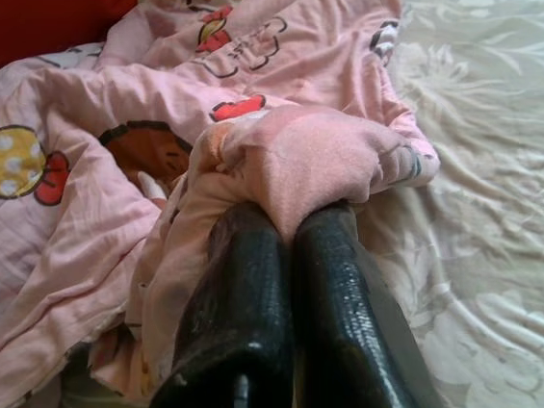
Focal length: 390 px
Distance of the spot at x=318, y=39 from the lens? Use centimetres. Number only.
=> 54.6
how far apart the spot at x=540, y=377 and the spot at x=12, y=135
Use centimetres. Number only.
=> 51.3
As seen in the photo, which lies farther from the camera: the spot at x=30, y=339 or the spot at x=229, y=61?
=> spot at x=229, y=61
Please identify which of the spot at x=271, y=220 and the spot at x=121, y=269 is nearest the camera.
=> spot at x=271, y=220
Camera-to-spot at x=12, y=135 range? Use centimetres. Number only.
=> 36.5
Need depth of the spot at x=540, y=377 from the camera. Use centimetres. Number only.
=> 30.8
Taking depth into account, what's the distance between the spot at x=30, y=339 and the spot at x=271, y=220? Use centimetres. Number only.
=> 32.9
